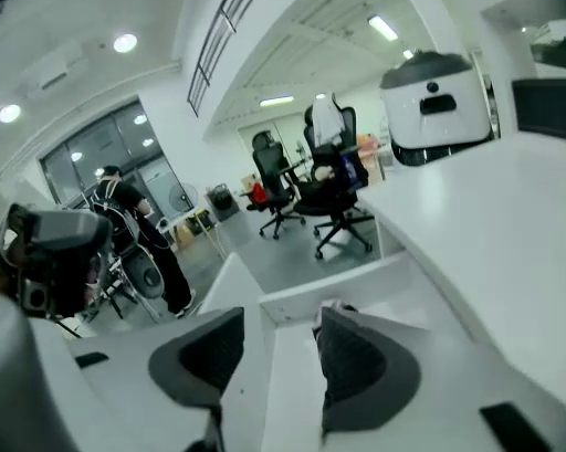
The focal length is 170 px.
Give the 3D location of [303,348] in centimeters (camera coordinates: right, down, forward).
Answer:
(3.7, 21.9, 25.7)

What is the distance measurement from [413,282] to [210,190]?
4679 mm

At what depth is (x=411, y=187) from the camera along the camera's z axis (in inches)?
6.88

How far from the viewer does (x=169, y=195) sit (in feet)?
12.708

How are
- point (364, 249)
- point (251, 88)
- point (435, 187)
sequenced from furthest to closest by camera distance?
point (251, 88)
point (364, 249)
point (435, 187)

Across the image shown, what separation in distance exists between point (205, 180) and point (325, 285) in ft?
16.022

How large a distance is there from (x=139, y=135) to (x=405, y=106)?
5.464 metres

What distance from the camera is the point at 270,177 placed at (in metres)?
1.695

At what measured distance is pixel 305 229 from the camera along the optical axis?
1832mm

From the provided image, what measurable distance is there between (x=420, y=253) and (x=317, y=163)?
1.314 metres

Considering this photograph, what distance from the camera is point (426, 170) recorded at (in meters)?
0.191

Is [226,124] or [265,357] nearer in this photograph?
[265,357]

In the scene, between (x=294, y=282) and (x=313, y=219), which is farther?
(x=313, y=219)

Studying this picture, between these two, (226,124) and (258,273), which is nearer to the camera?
(258,273)

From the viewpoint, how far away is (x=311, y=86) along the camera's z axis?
407.4 cm

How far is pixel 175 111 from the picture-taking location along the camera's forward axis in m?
3.536

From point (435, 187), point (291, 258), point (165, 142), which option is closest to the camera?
point (435, 187)

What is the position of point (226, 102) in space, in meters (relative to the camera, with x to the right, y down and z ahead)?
(-1.199, -2.624, 2.965)

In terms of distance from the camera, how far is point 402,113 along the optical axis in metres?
0.584

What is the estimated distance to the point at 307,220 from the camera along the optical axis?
2.011 meters

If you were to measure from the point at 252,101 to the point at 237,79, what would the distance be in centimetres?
173.7

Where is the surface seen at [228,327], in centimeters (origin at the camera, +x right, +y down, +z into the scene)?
(-2.7, 5.1, 7.3)
